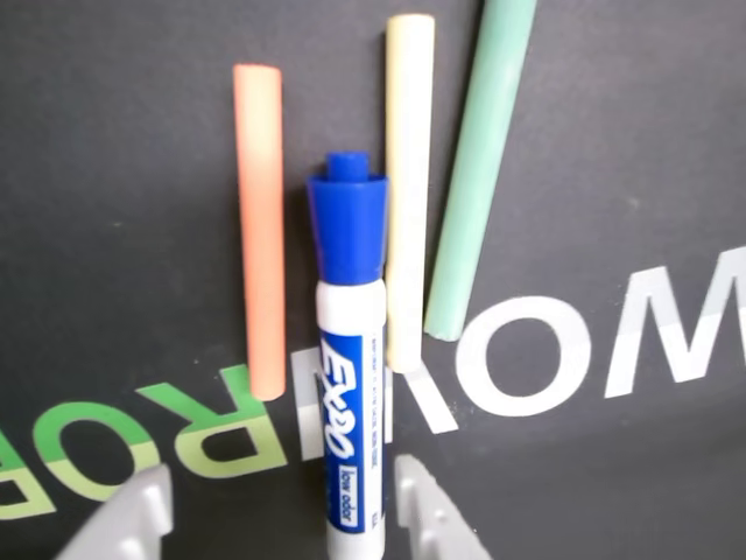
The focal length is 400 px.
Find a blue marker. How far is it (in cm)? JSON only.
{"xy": [347, 198], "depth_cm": 8.1}
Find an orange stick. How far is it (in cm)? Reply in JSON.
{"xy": [258, 84], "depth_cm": 8.1}
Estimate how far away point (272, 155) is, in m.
0.087
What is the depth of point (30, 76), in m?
0.088
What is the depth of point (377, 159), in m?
0.096
